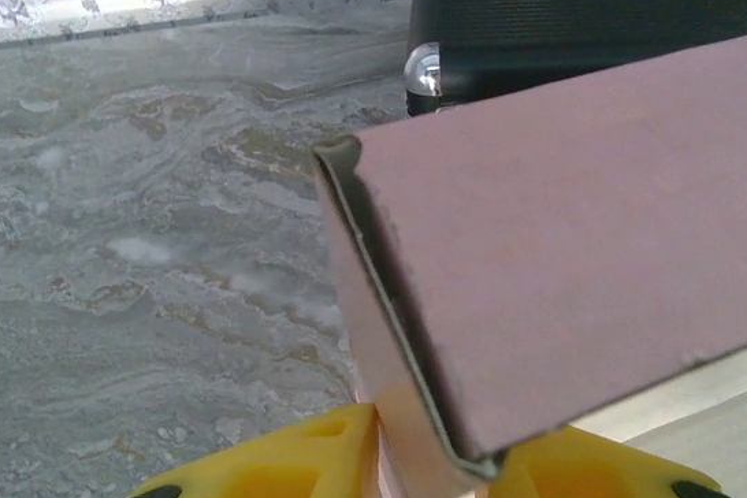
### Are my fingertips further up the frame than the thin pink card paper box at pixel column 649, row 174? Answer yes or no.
No.

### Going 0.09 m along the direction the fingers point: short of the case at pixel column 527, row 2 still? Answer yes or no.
yes

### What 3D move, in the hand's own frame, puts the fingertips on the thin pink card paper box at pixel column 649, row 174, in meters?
From the current fingertip position, the thin pink card paper box is reached by moving 0.03 m right, 0.05 m up and 0.00 m forward.

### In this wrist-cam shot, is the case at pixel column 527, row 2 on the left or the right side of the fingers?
To bring the tool in line with the case at pixel column 527, row 2, nudge it right.

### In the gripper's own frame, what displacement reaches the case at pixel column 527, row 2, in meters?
The TCP reaches the case at pixel column 527, row 2 after a tool-frame translation of 0.05 m right, 0.06 m up and 0.19 m forward.

